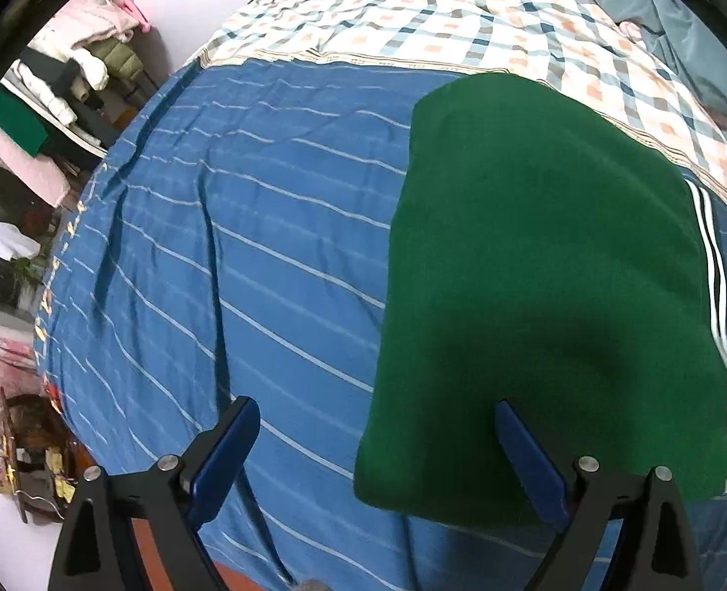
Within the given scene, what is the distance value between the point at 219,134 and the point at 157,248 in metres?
0.202

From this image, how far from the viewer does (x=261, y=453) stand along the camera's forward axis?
20.2 centimetres

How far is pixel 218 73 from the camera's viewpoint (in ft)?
1.578

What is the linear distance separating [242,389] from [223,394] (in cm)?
2.2

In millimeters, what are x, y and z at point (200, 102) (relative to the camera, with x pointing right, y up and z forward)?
(-322, 384, 448)

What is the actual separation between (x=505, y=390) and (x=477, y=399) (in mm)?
12

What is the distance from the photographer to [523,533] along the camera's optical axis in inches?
5.48

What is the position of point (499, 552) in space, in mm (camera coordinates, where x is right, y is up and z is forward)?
(92, -176, 137)

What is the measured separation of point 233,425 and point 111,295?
396 mm

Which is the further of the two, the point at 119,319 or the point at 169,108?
the point at 169,108

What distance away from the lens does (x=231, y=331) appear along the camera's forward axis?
257 mm

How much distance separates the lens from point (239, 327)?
257mm

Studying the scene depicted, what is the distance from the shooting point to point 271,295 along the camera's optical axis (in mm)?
263

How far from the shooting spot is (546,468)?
62mm

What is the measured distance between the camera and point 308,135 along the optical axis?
13.09 inches

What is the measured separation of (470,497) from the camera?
10.3 centimetres

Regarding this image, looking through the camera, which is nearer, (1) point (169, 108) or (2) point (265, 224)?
(2) point (265, 224)

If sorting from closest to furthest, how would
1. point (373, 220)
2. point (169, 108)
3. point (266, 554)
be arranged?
point (266, 554) → point (373, 220) → point (169, 108)

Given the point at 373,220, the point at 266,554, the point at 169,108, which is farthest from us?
the point at 169,108

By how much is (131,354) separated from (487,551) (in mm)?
390

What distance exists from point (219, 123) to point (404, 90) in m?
0.291

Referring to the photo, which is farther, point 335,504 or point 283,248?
point 283,248

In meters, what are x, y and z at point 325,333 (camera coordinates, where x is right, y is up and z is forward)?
(-0.030, -0.030, 0.241)
